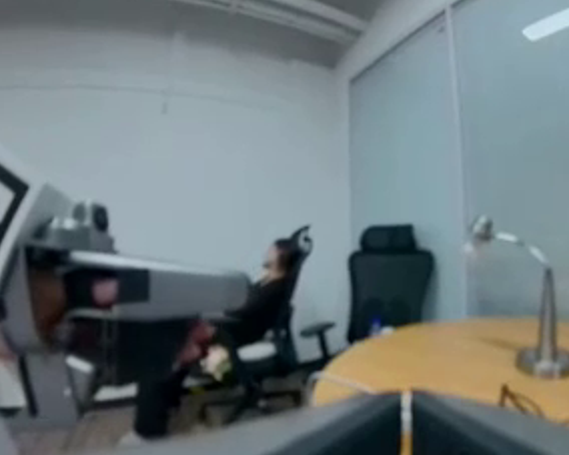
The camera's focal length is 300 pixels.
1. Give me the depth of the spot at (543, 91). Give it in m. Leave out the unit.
0.83
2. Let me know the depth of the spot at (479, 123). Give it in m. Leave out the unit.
1.15
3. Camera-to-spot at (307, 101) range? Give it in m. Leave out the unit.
2.46
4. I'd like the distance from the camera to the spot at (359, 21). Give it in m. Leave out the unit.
2.14
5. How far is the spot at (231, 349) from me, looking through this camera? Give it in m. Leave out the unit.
1.49
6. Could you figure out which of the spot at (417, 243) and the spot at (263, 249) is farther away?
spot at (263, 249)
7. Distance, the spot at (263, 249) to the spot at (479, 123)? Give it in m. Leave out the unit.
1.65
